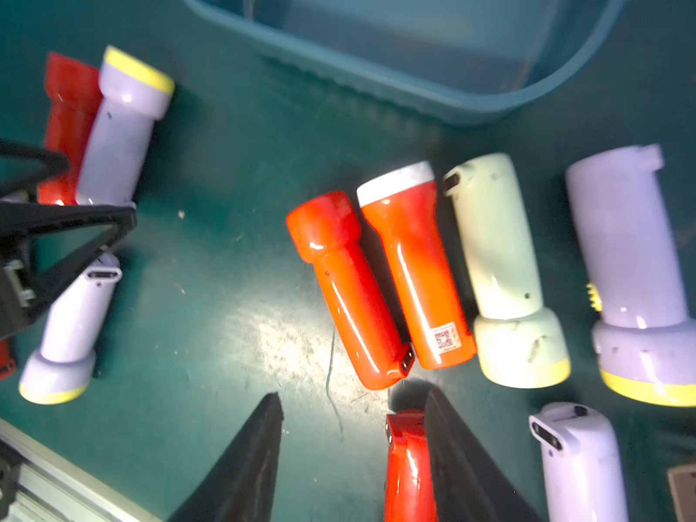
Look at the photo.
What's the distance from my viewpoint to the surface at (285, 343) in cm?
around 24 centimetres

I want to know how far the surface at (636, 379) is from the camera. Give it in cm.
around 15 centimetres

Distance of the surface at (353, 67) from the lens in cm?
around 15 centimetres

which of the surface at (74, 189) and the surface at (57, 473) does the camera see from farther away
the surface at (57, 473)

In three-dimensional space, how far apart are the surface at (353, 67) and the surface at (57, 473) in cm?
around 44 centimetres

Need depth of the surface at (294, 464) from the camera. Give it in cm.
around 24 centimetres

Work out how far the surface at (636, 379) is from the surface at (294, 464). Give it in cm.
around 23 centimetres

